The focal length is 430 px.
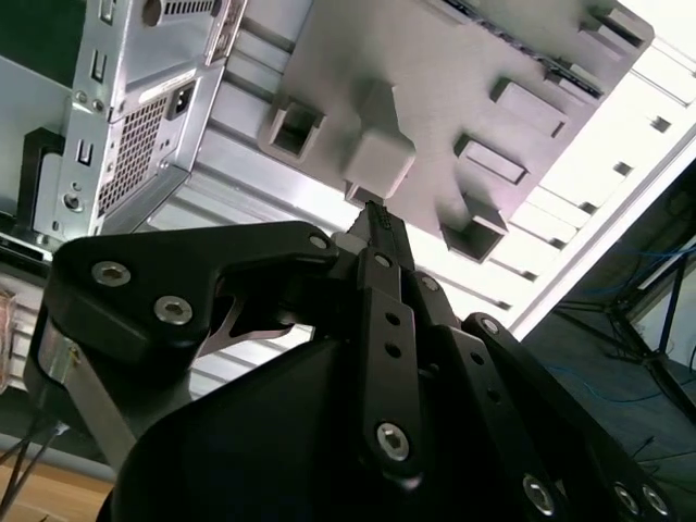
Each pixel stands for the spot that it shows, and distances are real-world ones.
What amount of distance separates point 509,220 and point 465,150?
3.38 inches

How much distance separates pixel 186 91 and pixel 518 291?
1.098 ft

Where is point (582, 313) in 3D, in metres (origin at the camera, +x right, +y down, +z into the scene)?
(0.731, 0.175, 1.326)

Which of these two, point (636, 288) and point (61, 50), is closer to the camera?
point (61, 50)

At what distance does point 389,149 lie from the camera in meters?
0.199

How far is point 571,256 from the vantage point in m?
0.390

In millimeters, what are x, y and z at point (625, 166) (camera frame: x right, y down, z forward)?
(228, -74, 348)

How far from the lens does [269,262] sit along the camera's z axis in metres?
0.102

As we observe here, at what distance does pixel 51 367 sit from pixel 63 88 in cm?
14.9

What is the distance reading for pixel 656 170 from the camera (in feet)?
1.135

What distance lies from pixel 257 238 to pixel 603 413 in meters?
2.027

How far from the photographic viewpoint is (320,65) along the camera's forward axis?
1.016 feet

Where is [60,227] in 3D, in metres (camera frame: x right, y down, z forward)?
(-0.134, -0.014, 0.200)

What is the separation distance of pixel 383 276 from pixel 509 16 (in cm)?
26.1

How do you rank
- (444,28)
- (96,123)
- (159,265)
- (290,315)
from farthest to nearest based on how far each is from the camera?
(444,28)
(96,123)
(290,315)
(159,265)

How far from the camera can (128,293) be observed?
7.5 cm

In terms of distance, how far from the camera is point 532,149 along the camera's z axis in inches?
13.17

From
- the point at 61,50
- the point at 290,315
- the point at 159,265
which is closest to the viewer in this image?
the point at 159,265

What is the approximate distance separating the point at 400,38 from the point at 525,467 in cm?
29.4

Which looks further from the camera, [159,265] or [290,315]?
[290,315]

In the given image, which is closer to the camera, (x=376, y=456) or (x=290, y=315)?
(x=376, y=456)

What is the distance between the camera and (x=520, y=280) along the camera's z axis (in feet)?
1.335

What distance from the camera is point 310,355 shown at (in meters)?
0.085
